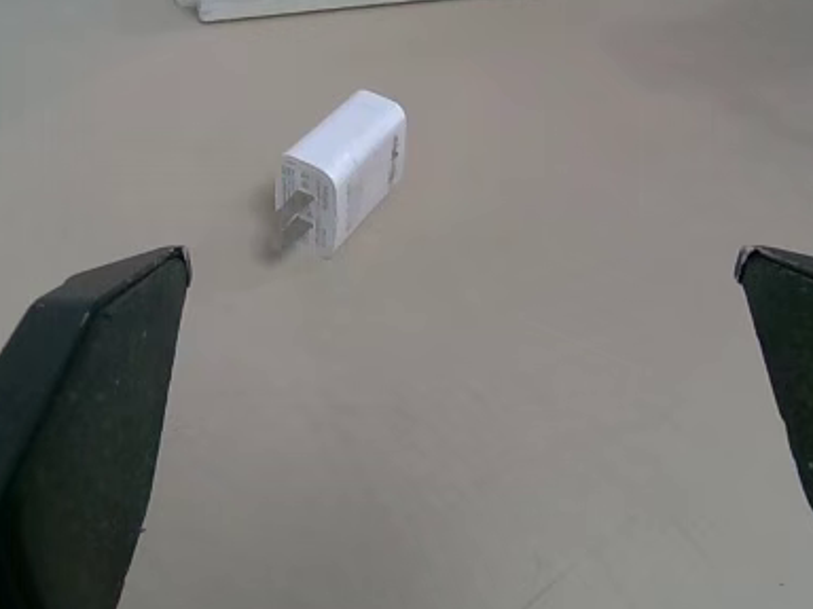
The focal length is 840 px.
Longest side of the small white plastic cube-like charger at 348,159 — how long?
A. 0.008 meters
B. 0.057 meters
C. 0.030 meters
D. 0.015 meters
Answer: B.
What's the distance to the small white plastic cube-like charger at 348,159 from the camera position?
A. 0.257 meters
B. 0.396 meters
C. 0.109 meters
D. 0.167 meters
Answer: A.
